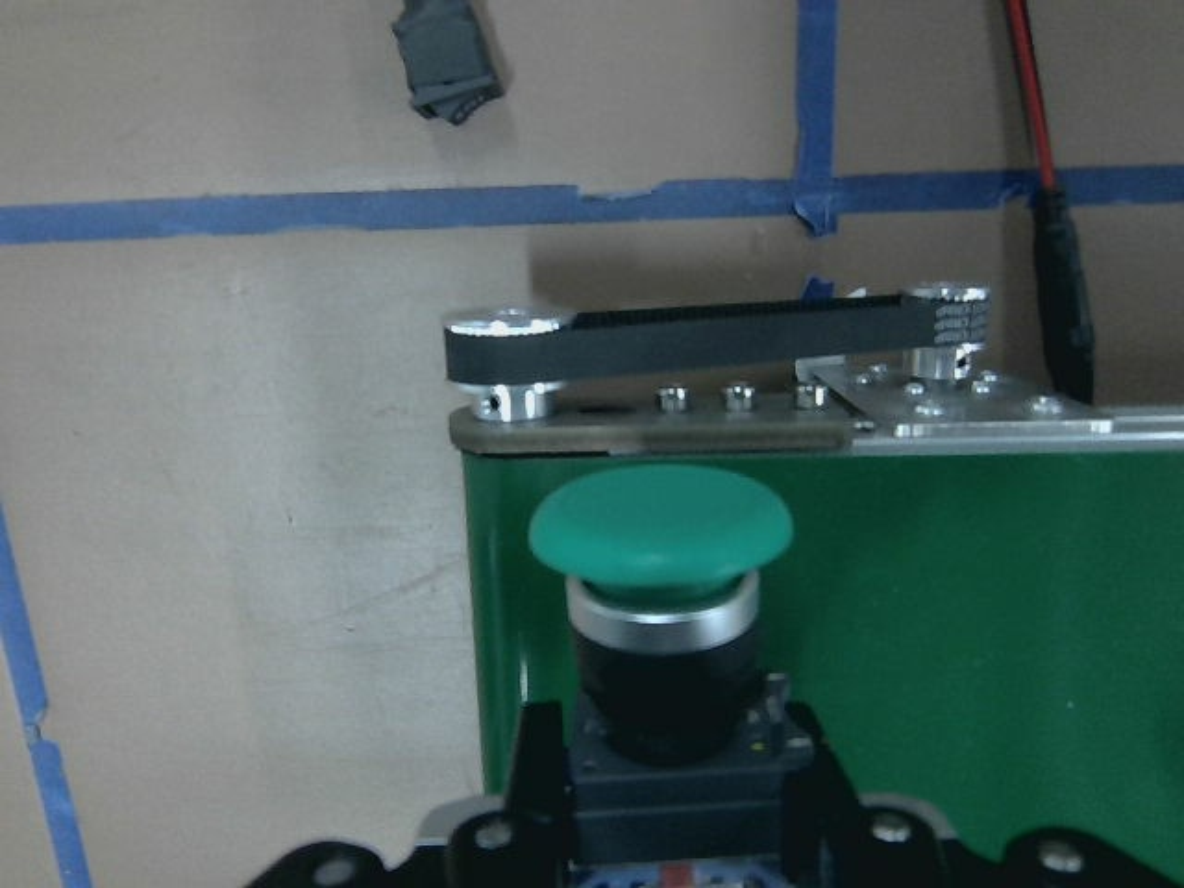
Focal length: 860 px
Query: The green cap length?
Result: About 1.7 inches.
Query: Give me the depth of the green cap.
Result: About 5.2 inches.
